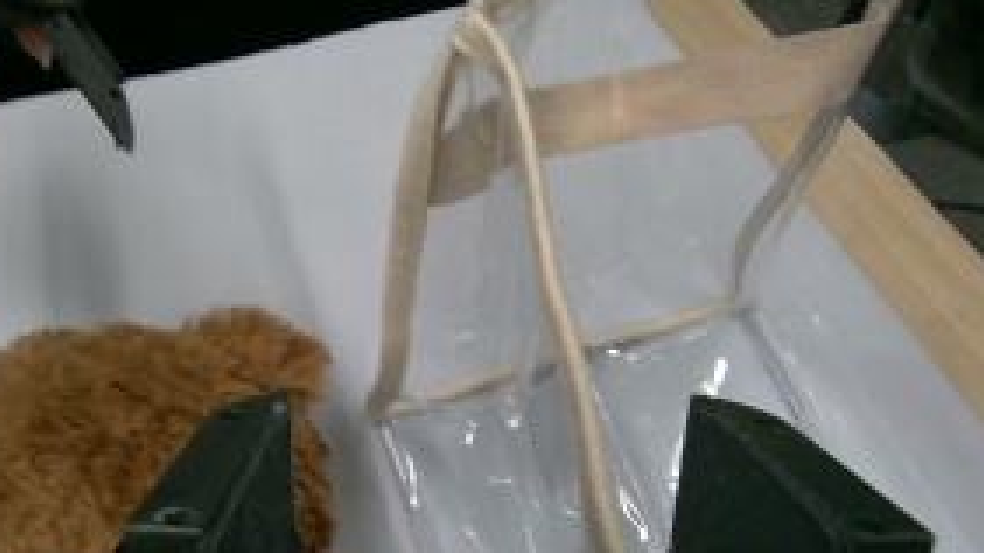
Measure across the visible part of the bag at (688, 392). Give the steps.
True span ≈ 28.3 cm
Opposite edges: (372, 392), (957, 392)
Apparent span = 957 - 372 = 585 px
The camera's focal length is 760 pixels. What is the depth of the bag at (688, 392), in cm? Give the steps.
Depth = focal length × true span / apparent span = 760 × 28.3 / 585 = 36.8 cm
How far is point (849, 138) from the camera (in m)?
0.480
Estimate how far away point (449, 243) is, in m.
0.416
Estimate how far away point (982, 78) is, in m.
1.446
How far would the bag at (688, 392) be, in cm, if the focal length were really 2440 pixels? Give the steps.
Depth = focal length × true span / apparent span = 2440 × 28.3 / 585 = 118.0 cm
